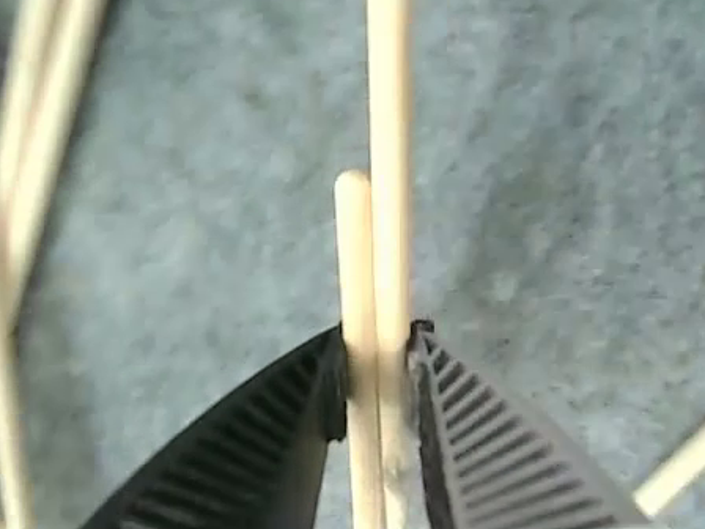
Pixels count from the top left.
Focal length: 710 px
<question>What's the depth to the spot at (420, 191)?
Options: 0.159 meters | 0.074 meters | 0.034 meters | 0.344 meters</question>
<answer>0.159 meters</answer>
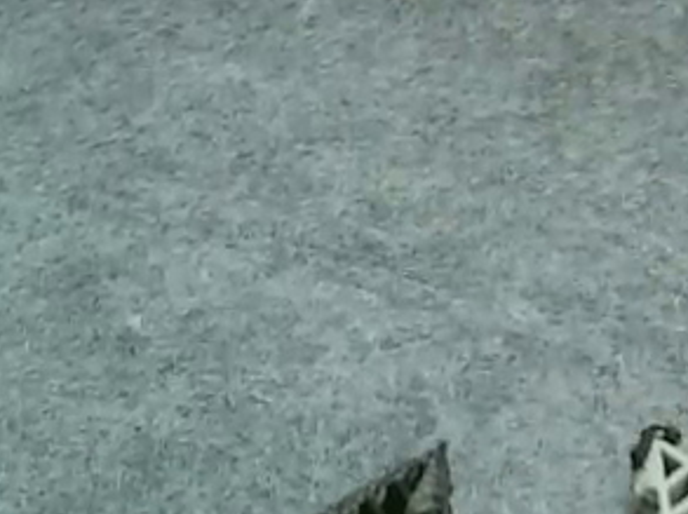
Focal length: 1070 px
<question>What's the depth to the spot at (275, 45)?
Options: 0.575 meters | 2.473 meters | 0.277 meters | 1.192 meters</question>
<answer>0.277 meters</answer>
